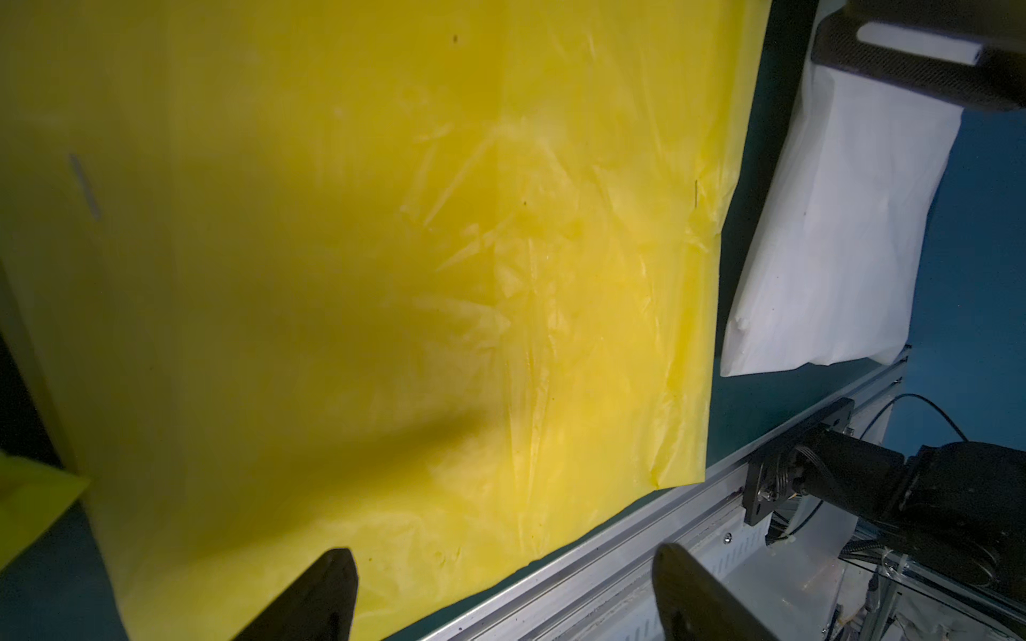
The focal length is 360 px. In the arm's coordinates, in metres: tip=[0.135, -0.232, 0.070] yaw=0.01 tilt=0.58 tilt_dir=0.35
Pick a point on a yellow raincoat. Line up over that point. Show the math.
Yellow raincoat: pixel (389, 250)
Going straight down, the gripper lands at: (440, 437)
Gap right in the picture ~ -0.012 m
Gap up in the picture ~ 0.066 m
Picture right, in the arm's axes = (cos(yaw), sin(yaw)) = (cos(0.01), sin(0.01)) = (1.000, 0.010)
Picture up, in the arm's axes = (-sin(yaw), cos(yaw)) = (-0.010, 1.000)
Move = gap right * picture right + gap up * picture up = -0.012 * (1.000, 0.010) + 0.066 * (-0.010, 1.000) = (-0.013, 0.066) m
Target = tip + move = (0.135, -0.232) + (-0.013, 0.066) = (0.122, -0.166) m
Length of the move = sqrt((-0.013)**2 + 0.066**2) = 0.067 m
Lined up to begin with (within 0.02 m)? 0.067 >= 0.02, so no
